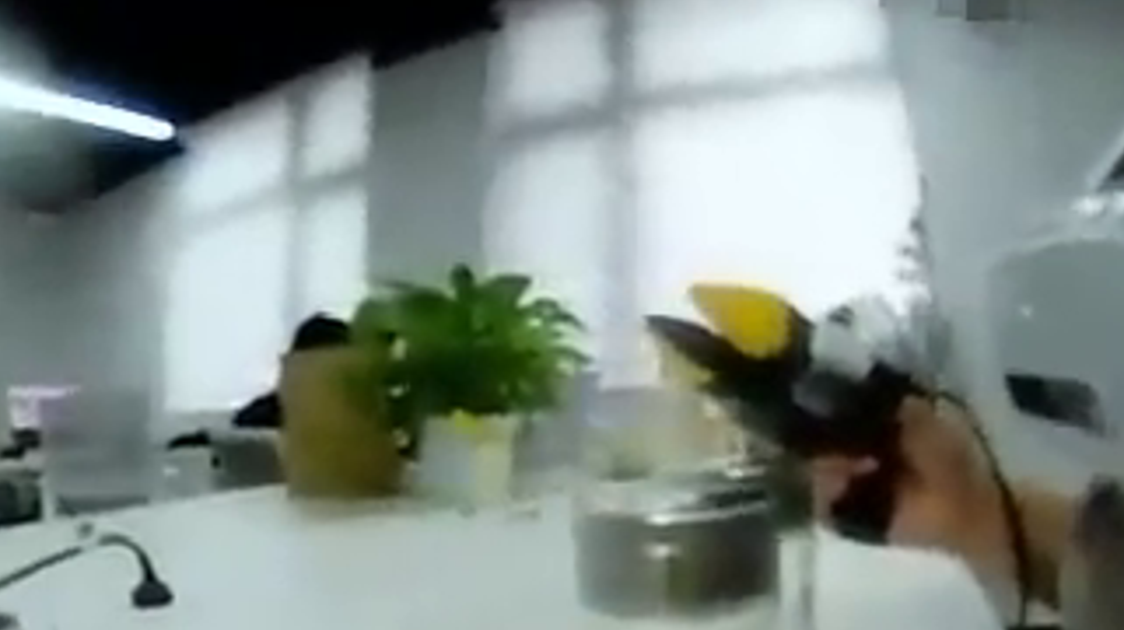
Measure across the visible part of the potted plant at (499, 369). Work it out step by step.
Actual span ≈ 31.6 cm
Opposite edges: (390, 413), (575, 339)
Span in pixels = √((575 − 390)² + (413 − 339)²) = 199 px
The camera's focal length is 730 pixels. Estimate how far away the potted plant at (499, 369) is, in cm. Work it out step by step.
Depth = focal length × actual span ÷ span in pixels = 730 × 31.6 ÷ 199 = 115.9 cm
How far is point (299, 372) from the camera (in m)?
1.178
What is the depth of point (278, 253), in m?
3.557
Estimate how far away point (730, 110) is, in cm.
258.6
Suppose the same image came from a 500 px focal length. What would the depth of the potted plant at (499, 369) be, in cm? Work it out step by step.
Depth = focal length × actual span ÷ span in pixels = 500 × 31.6 ÷ 199 = 79.4 cm
